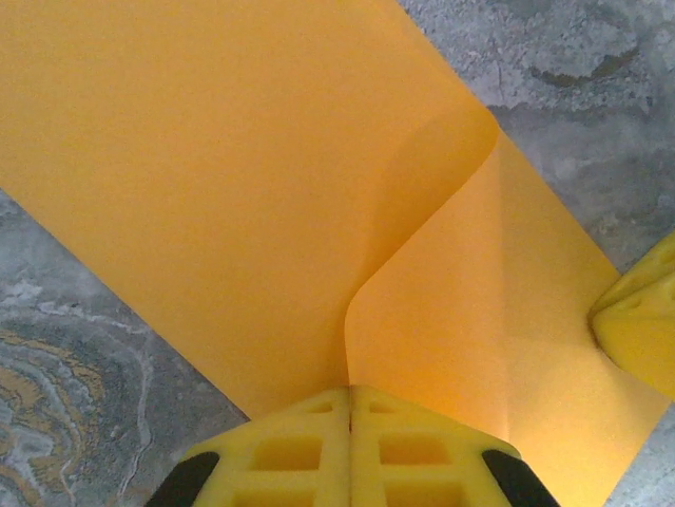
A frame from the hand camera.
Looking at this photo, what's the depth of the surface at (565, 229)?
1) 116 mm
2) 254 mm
1) 116 mm
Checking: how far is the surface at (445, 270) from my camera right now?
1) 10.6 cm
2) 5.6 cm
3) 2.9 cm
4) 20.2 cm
1) 10.6 cm
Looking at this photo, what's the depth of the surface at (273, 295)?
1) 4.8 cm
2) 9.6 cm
2) 9.6 cm
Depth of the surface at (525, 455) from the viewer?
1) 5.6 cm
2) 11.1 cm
2) 11.1 cm
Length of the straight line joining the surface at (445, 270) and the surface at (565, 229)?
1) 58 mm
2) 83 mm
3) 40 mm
3) 40 mm
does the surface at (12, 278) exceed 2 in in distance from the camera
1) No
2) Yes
2) Yes
